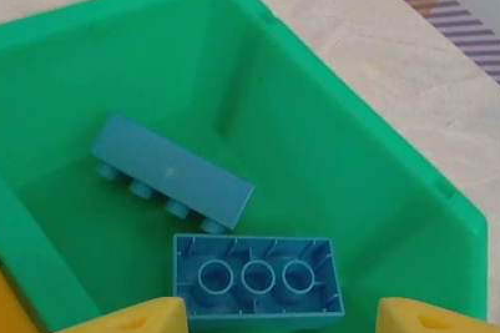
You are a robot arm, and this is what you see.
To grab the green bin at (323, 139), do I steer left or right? right
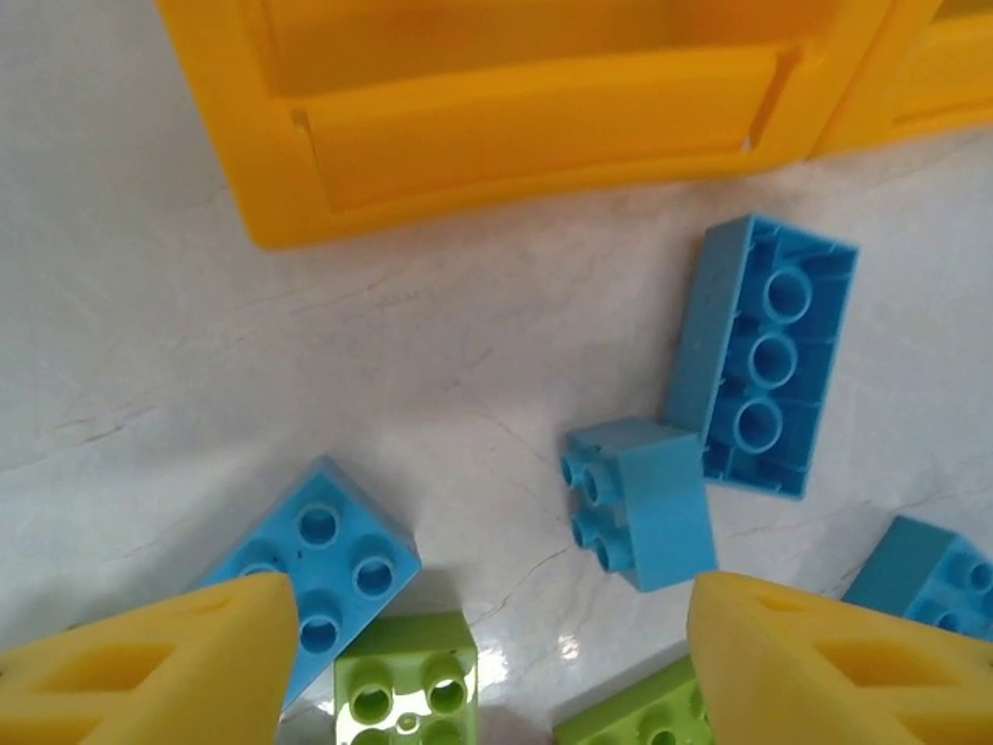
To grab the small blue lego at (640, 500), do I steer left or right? right
